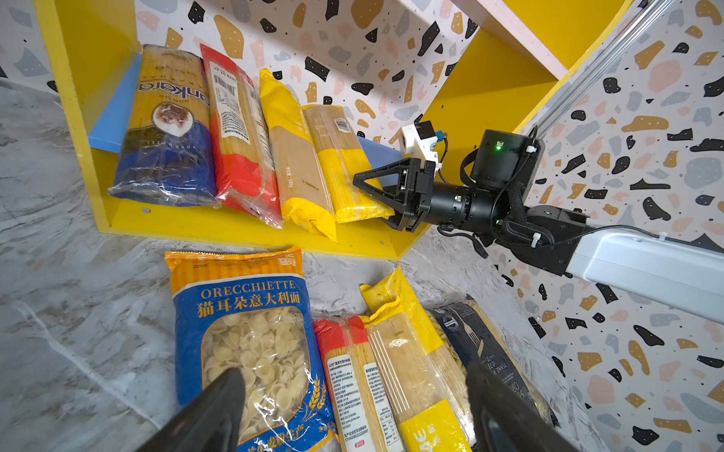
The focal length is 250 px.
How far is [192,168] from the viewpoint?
0.25 meters

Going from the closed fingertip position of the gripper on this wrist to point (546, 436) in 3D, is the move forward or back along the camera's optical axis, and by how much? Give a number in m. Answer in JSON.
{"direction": "back", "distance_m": 0.034}

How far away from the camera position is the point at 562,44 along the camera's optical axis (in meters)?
0.33

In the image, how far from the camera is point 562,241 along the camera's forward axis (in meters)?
0.27

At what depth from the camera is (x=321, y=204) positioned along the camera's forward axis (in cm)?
30.3

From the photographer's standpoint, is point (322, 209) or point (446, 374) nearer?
point (322, 209)

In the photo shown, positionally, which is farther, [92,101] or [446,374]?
[446,374]

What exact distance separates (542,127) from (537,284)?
44.4 centimetres

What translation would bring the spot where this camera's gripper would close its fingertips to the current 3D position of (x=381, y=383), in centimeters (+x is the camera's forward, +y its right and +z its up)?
(27.7, 3.7, -14.7)

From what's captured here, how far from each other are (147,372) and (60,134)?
0.39m

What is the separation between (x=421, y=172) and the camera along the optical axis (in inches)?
12.53

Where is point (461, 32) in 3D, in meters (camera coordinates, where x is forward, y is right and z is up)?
(0.545, 0.224, 0.414)

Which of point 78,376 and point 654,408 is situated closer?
point 78,376

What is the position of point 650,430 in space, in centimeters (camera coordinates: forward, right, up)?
(54.0, 62.9, -38.3)

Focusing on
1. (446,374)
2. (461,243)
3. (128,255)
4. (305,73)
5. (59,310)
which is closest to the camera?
(59,310)

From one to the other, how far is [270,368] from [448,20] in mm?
673

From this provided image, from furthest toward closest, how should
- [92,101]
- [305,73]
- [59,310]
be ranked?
[305,73]
[59,310]
[92,101]

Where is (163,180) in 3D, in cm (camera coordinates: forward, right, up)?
(23.1, -17.6, 4.9)

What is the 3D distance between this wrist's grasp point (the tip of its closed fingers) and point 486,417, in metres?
0.04

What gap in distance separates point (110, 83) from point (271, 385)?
368mm

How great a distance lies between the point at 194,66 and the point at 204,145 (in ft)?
0.53

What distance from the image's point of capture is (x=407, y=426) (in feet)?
1.16

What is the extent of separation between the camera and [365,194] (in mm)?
365

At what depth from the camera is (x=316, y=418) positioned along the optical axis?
0.991 ft

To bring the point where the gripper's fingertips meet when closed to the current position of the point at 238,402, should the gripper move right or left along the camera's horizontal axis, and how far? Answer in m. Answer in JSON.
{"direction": "left", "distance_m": 0.041}

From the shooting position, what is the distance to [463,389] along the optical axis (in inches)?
15.44

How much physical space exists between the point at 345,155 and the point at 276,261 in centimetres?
19.0
